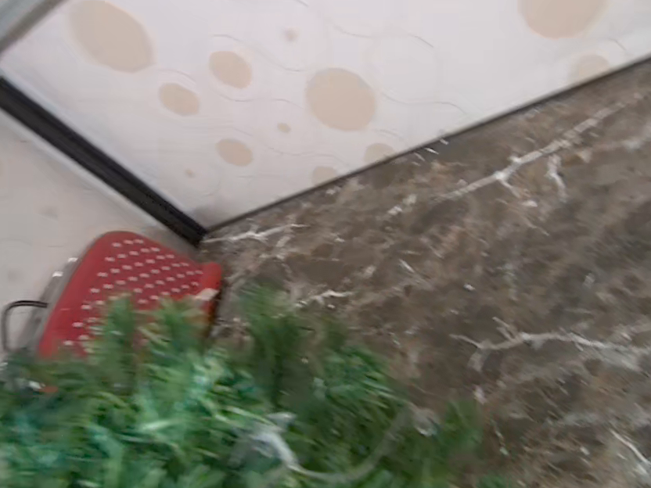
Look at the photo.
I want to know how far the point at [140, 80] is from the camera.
About 84.5 centimetres

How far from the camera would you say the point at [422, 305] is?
About 60.1 centimetres

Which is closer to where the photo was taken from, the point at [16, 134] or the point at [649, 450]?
The point at [649, 450]

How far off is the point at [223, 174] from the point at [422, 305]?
About 49.6 centimetres

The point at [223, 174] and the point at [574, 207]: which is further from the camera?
The point at [223, 174]

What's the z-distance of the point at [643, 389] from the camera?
About 39.3 centimetres

